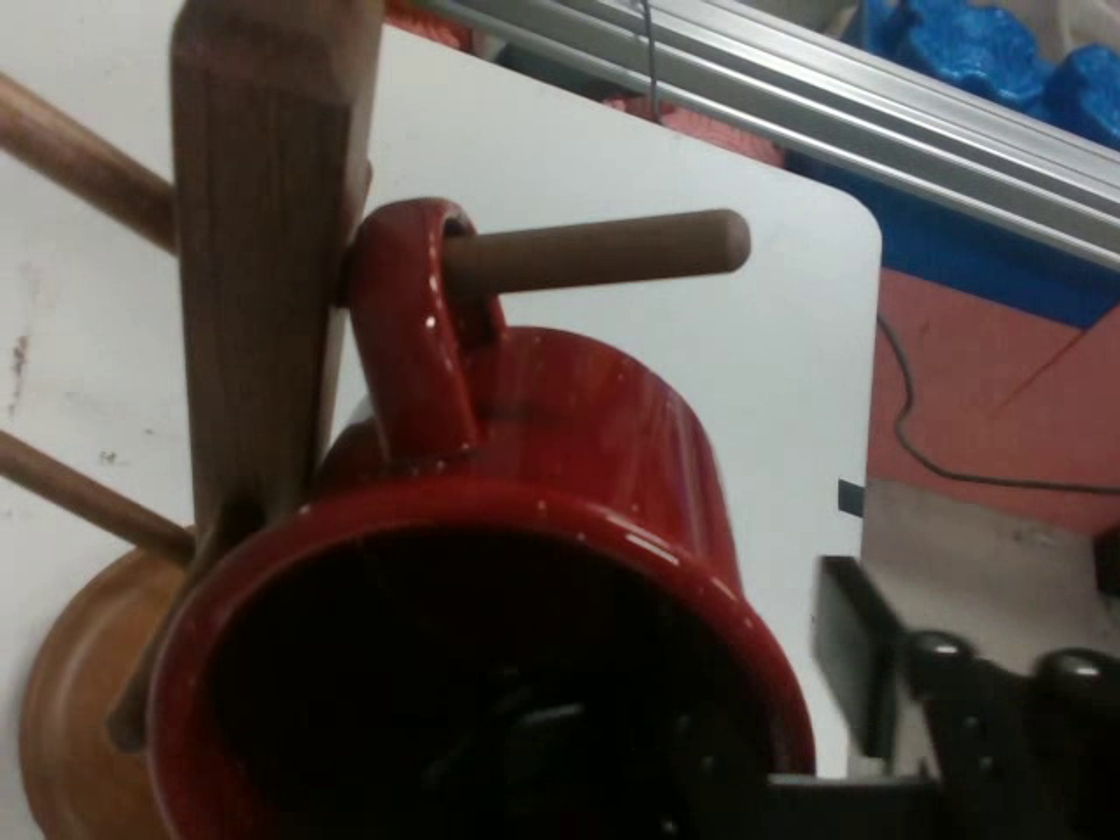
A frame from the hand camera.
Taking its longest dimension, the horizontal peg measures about 4.6 centimetres.
